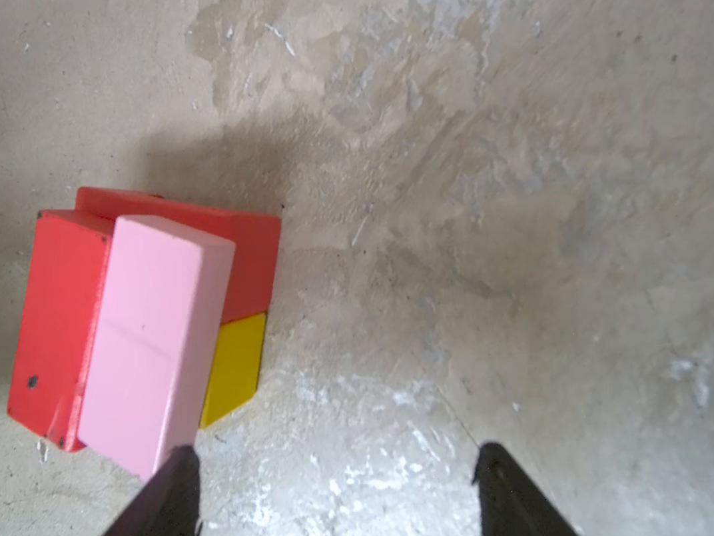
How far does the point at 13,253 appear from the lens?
194 millimetres

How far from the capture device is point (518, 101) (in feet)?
0.411

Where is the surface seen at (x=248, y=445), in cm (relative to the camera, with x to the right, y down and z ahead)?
(-3.8, 5.6, 16.1)

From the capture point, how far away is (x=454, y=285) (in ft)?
0.442

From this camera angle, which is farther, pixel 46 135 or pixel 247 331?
pixel 46 135

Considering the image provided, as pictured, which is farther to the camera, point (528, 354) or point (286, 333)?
point (286, 333)

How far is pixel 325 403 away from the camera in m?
0.151

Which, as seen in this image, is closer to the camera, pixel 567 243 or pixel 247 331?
pixel 567 243

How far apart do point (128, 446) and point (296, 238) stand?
0.072m

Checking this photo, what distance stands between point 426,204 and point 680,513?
0.314ft

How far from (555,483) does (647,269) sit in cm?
5.9

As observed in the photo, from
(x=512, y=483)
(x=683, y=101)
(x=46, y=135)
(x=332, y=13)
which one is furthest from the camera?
(x=46, y=135)

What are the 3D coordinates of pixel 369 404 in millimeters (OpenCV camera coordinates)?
(3, 39, 146)

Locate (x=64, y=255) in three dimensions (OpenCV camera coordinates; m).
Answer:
(-0.083, -0.004, 0.124)

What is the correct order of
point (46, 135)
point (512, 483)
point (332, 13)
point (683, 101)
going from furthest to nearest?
point (46, 135)
point (332, 13)
point (683, 101)
point (512, 483)

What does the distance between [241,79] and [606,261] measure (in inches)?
4.96

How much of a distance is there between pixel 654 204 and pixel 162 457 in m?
0.139

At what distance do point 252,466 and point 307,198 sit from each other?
0.088m

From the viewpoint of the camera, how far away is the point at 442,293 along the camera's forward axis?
5.36 inches

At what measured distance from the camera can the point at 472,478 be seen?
5.42 inches

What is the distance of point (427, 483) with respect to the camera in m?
0.142

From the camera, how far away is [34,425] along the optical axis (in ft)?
0.432

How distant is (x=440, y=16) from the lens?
5.11 inches
